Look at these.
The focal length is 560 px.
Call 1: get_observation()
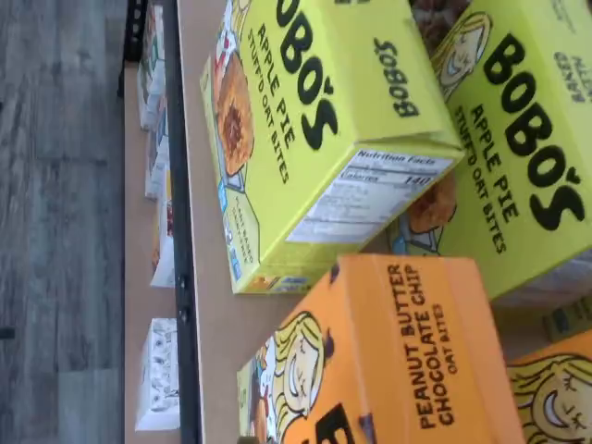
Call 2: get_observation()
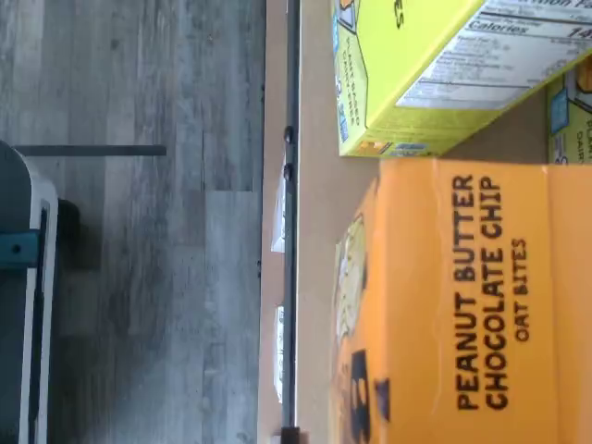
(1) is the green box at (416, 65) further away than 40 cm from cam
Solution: No
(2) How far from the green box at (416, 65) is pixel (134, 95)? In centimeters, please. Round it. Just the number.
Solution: 92
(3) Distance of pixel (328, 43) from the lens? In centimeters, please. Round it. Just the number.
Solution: 28
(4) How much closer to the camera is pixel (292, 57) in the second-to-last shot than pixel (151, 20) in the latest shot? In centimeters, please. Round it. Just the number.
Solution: 79
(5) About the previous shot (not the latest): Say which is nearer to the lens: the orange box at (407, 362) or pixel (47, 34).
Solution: orange box at (407, 362)
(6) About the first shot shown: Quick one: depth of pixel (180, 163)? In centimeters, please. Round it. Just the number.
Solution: 37
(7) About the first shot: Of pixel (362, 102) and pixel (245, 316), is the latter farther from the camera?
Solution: Yes
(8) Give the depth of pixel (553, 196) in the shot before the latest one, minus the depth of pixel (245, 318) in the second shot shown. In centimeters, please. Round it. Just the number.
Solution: -73
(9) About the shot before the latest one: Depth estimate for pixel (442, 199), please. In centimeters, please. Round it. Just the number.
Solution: 30
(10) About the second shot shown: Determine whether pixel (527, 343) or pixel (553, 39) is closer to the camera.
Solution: pixel (527, 343)
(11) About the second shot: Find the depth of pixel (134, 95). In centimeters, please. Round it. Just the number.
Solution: 100
